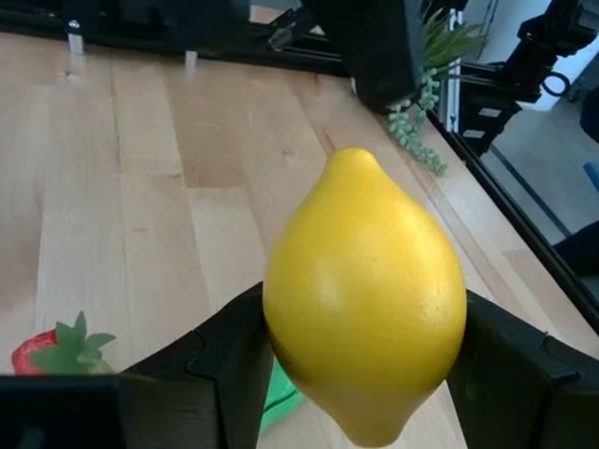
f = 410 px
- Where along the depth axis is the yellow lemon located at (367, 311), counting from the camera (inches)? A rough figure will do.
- 3 inches
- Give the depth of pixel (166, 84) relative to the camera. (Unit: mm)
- 405 millimetres
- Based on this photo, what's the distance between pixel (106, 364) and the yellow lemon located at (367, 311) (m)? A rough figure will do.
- 0.19 metres
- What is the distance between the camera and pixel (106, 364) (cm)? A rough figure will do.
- 22 centimetres
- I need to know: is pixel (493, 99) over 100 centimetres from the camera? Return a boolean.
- False
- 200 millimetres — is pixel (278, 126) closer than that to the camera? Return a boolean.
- False
